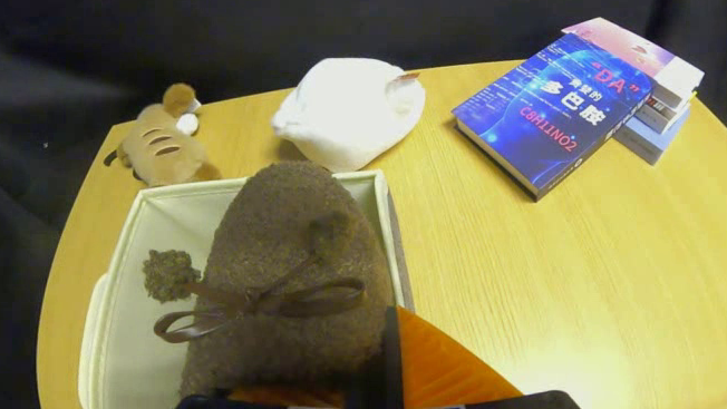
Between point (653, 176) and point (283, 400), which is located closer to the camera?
point (283, 400)

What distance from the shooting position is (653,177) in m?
0.395

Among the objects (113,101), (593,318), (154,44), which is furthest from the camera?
(113,101)

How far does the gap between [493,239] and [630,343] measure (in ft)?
0.683

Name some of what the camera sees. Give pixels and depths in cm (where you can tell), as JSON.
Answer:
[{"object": "plush toy", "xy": [163, 145], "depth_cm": 45.7}, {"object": "brown fuzzy shoe", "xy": [288, 273]}, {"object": "open white storage box", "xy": [128, 329], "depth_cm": 20.3}, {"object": "bench", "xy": [603, 273], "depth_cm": 32.9}, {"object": "white bag", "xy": [348, 109], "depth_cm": 37.9}]

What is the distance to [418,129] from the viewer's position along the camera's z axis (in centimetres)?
49.2

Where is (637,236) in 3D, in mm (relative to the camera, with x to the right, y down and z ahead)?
(324, 56, 347)

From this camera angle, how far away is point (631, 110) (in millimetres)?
370

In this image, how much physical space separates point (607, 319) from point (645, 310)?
5.3cm

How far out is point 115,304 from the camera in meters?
0.202

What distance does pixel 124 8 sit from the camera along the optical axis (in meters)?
0.425

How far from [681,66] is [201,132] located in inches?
33.12

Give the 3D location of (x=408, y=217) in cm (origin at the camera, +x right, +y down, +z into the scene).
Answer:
(5.0, 1.8, 40.5)

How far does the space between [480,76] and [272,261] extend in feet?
1.782

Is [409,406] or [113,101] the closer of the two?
[409,406]

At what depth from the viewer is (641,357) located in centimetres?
25.8

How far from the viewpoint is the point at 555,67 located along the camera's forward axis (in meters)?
0.430

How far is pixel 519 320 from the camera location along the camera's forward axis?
31.5 cm
